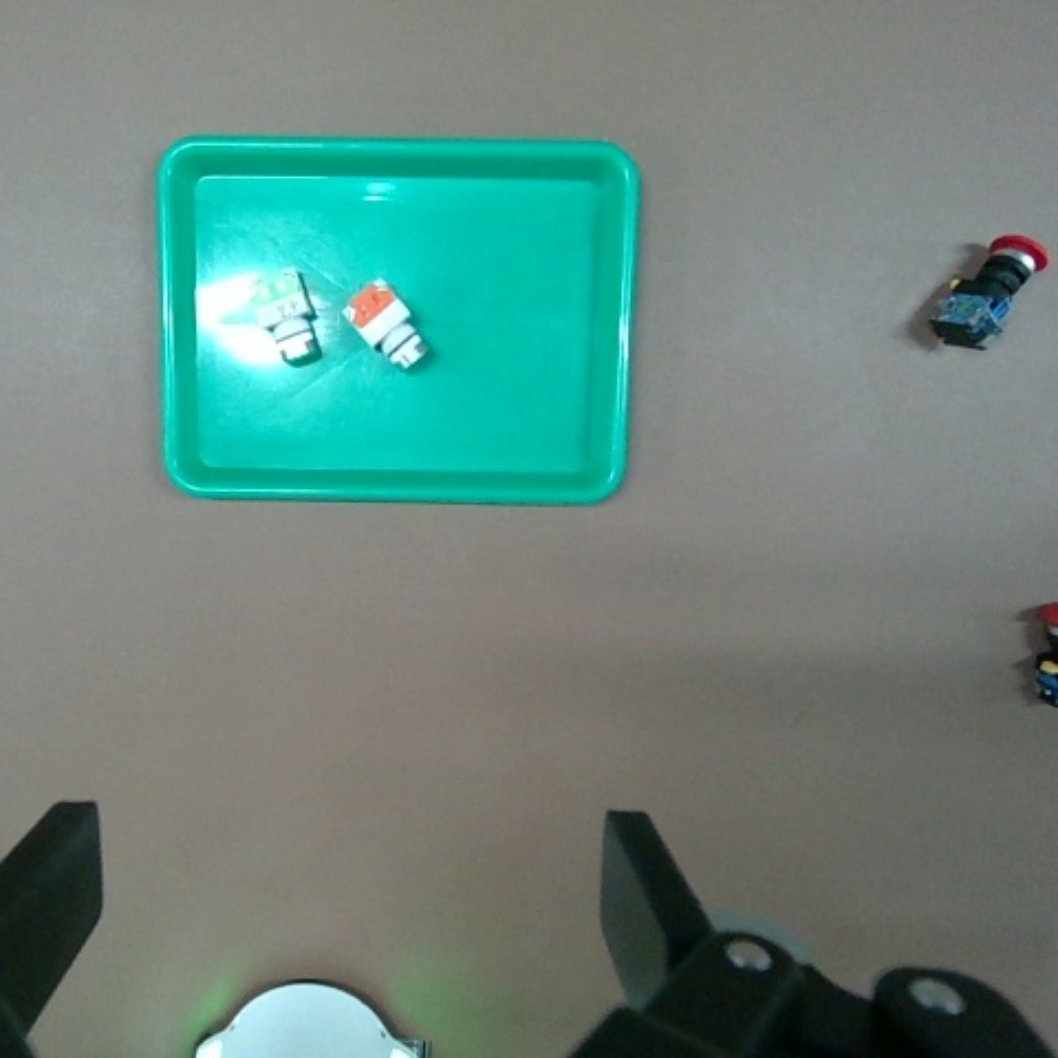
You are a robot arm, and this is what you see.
[request] the green tray how wide
(Unit: inches)
[reply] around 13.2 in
[request] how far away is the green tray from the camera in this shot
(Unit: inches)
[reply] around 24.4 in
